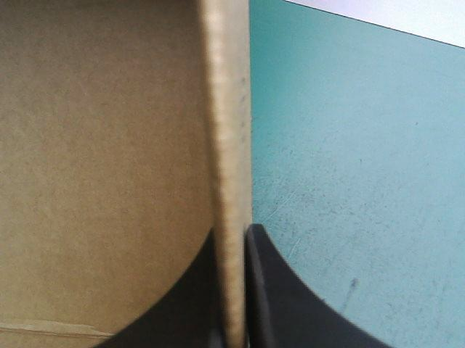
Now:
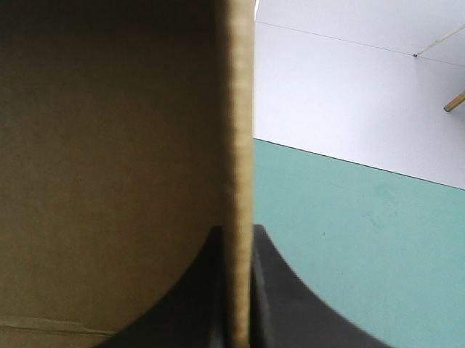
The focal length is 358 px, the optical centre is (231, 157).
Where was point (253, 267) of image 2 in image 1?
on the gripper
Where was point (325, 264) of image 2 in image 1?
[409, 153]
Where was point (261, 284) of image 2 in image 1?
on the gripper
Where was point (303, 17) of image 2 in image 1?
out of view
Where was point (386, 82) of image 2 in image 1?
out of view
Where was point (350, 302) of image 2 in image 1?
[430, 193]
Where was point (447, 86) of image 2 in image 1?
out of view
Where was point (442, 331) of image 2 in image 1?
out of view
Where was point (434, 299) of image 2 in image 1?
out of view
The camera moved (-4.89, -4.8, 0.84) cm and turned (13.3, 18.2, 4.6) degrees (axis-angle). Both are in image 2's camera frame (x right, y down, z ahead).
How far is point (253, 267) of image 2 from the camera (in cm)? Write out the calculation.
Match in image 1: it moves with the camera, so can't triangulate
Estimated depth ≈ 9.1 cm
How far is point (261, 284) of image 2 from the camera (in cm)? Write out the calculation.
Match in image 1: it moves with the camera, so can't triangulate
Estimated depth ≈ 8.2 cm
